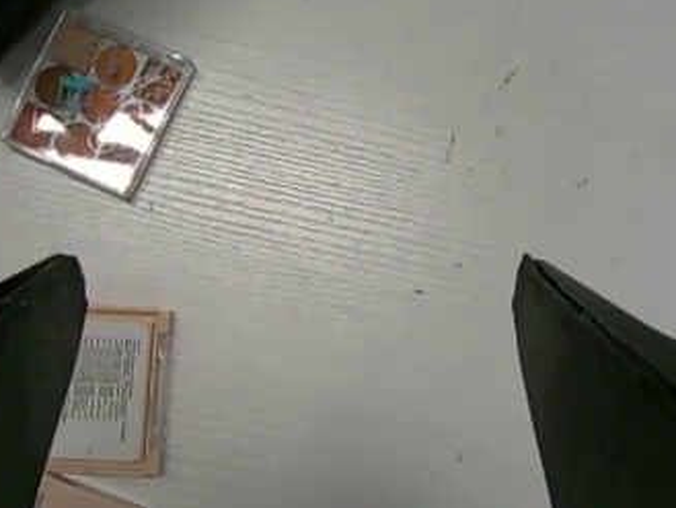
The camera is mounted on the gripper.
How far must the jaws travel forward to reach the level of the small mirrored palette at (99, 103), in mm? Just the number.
183
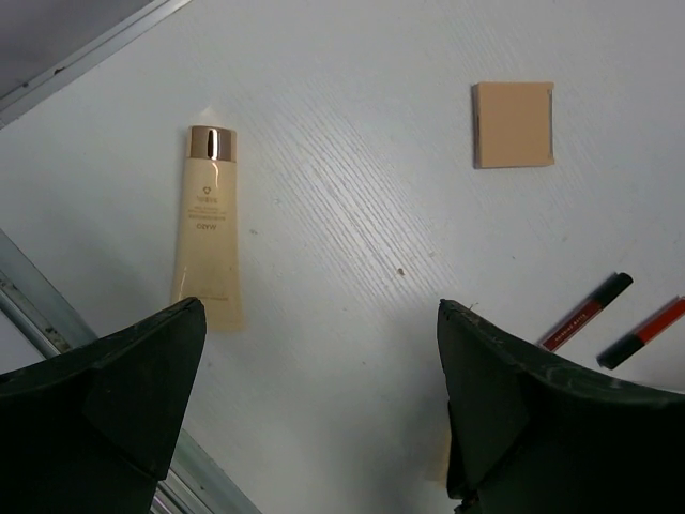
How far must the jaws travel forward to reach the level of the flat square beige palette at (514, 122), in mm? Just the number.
220
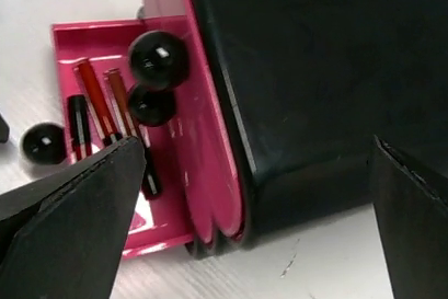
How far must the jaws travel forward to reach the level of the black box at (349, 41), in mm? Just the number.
81
